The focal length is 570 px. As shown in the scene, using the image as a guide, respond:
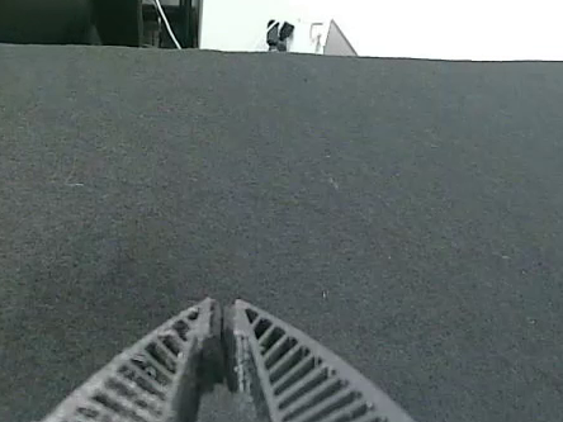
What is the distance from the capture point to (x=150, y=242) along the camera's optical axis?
261 mm

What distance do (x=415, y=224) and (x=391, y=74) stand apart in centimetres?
15.2

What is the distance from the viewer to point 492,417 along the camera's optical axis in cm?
22.4

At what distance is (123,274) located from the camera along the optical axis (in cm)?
24.5

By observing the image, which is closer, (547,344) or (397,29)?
(547,344)

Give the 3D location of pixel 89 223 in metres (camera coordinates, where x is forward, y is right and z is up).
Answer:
(0.264, -0.089, -0.006)

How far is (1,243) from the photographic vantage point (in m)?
0.249

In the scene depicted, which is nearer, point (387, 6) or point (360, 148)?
point (360, 148)

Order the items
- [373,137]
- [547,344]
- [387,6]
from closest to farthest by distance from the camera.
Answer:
1. [547,344]
2. [373,137]
3. [387,6]

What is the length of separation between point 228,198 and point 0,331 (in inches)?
4.79

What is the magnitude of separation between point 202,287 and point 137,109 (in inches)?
5.41

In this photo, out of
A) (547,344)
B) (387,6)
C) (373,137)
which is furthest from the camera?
(387,6)

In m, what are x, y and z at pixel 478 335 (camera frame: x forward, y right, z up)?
(0.252, 0.085, -0.054)

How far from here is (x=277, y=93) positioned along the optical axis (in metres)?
0.371

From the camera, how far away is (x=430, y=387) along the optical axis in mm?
230

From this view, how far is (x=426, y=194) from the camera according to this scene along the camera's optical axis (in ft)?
1.042

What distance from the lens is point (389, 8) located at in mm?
1340

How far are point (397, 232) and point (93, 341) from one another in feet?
0.509

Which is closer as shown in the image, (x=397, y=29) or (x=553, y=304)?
(x=553, y=304)

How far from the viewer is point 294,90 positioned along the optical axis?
376mm

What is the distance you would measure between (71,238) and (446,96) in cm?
26.7

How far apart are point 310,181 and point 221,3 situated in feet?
4.579

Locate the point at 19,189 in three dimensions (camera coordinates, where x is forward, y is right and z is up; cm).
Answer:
(27.4, -12.6, 1.0)
